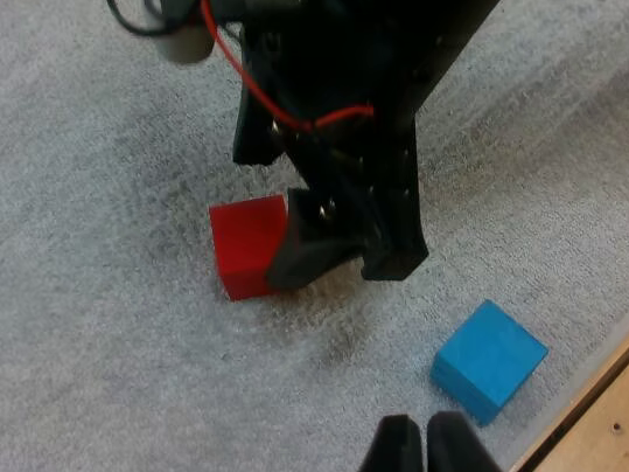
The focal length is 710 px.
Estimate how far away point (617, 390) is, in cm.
37.9
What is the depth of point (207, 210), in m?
0.41
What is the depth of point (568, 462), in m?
0.36
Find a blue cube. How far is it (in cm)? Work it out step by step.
Pixel: (491, 359)
Endpoints: (453, 334), (517, 390)
Size in the image = √((517 - 453)² + (390 - 334)²) = 85 px
Physical size ≈ 3.9 cm
Depth = focal length · physical size / size in the image = 710 · 3.9 / 85 = 32.6 cm
